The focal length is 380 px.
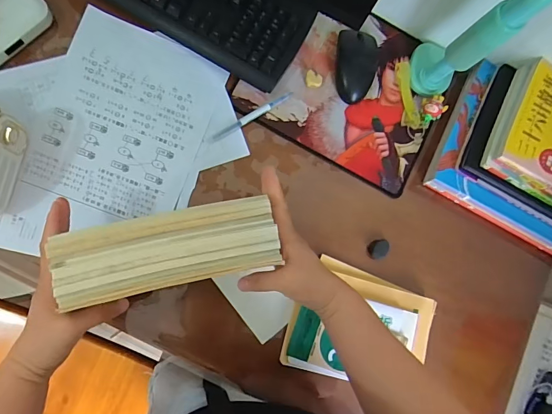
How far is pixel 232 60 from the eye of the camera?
0.512m

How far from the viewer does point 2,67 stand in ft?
1.586

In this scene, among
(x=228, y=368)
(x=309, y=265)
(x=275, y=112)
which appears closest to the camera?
(x=309, y=265)

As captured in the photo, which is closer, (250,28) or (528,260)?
(250,28)

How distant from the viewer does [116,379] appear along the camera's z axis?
0.744m

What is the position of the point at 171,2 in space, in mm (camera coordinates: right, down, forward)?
(-141, -277, 507)

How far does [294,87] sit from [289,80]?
1.2 cm

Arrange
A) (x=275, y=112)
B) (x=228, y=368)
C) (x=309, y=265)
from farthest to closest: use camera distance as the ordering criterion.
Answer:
(x=275, y=112), (x=228, y=368), (x=309, y=265)

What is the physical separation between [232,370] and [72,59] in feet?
1.524

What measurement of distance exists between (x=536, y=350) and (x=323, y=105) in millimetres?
710

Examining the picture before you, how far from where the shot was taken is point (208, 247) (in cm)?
36.3

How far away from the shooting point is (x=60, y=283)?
0.328m

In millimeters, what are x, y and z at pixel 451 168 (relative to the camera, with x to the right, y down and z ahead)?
(247, -55, 547)

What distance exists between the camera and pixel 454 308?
1.826 ft

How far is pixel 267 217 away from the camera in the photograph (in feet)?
1.228

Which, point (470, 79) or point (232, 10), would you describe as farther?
point (470, 79)

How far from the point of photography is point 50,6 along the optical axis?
0.506 meters

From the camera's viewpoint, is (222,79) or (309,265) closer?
(309,265)

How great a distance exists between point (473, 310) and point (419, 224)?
0.145 meters

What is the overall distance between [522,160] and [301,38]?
337 millimetres

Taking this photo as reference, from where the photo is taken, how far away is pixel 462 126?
0.559 metres

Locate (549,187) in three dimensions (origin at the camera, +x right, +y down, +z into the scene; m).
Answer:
(0.360, -0.025, 0.516)

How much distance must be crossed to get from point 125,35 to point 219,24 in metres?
0.133
